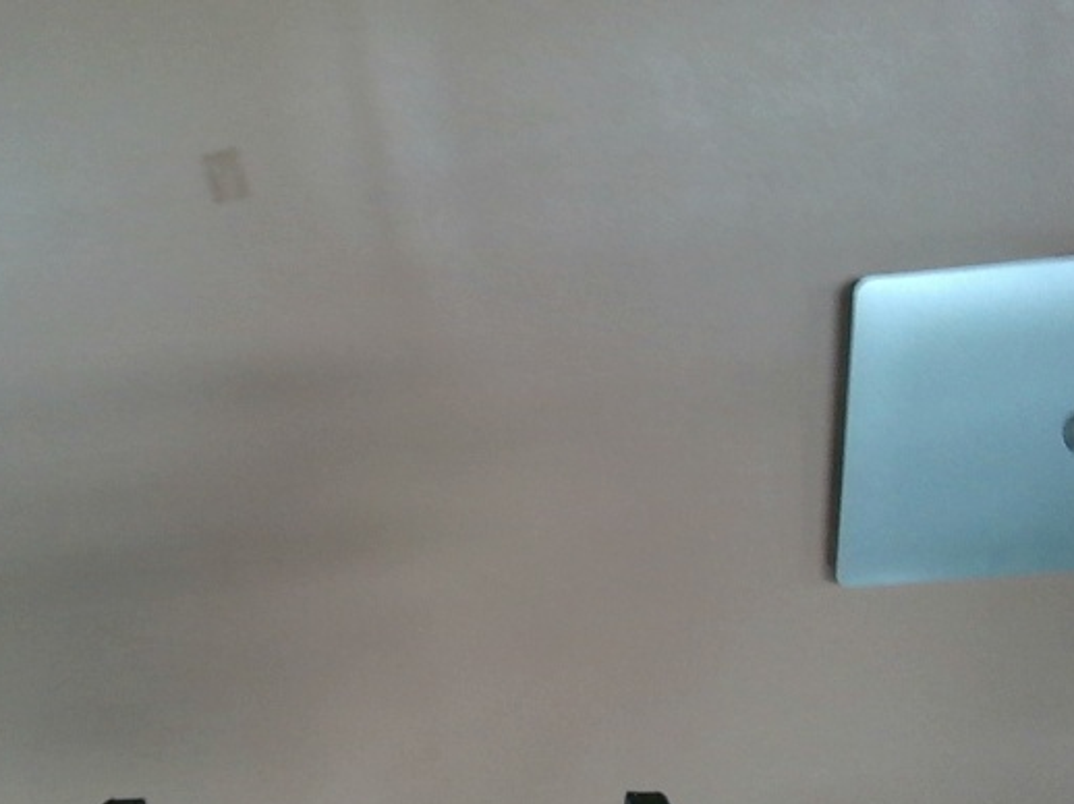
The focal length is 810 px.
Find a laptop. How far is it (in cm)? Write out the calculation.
Location: (971, 398)
Opposite edges: (967, 268), (967, 577)
Size in pixels = 577 - 268 = 309 px
Real size ≈ 21.0 cm
Distance from the camera = focal length × real size / size in pixels = 810 × 21.0 / 309 = 55.0 cm
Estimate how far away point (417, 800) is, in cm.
64.0
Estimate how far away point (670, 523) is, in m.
0.556
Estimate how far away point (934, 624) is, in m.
0.573
